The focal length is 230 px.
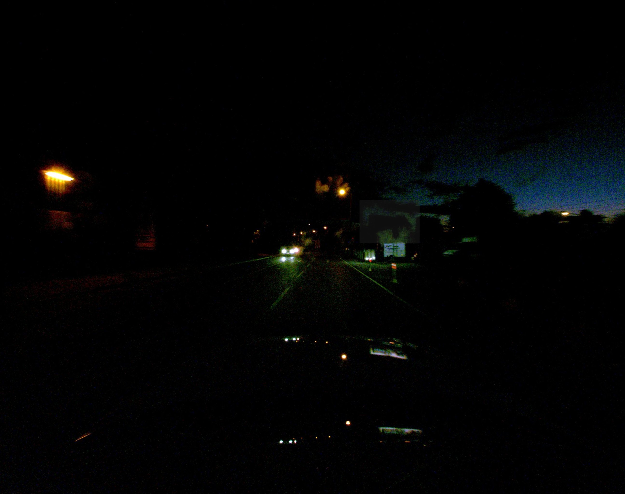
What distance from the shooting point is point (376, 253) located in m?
24.9

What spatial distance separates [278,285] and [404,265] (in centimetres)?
1431

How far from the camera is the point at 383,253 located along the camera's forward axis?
22.7 metres

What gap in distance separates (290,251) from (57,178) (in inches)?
1274

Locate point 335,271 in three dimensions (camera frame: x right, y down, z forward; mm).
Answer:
(1197, 1603, 14983)

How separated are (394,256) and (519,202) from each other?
14.0 metres

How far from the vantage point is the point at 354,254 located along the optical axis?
3347cm

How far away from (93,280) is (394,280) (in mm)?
12440

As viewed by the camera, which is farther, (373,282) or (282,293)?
(373,282)

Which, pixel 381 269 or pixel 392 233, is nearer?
pixel 381 269

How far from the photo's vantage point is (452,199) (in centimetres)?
2651

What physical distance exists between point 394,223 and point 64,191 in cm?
3738

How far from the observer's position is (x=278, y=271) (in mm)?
15260

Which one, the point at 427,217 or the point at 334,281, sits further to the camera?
the point at 427,217

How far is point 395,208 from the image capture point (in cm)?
2262

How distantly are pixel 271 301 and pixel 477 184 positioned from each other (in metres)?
26.5

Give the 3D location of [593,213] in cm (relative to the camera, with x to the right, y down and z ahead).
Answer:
(3837, -435, 3240)

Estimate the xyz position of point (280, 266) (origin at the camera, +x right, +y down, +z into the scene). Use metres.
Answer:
(-2.98, 1.66, 19.08)

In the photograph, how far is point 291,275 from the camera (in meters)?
12.7

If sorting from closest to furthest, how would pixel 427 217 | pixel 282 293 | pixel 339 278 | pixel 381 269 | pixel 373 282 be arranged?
pixel 282 293
pixel 373 282
pixel 339 278
pixel 381 269
pixel 427 217

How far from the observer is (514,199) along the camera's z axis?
2388cm

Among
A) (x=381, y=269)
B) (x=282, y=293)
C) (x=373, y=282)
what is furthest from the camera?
(x=381, y=269)

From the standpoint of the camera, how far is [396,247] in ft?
81.4
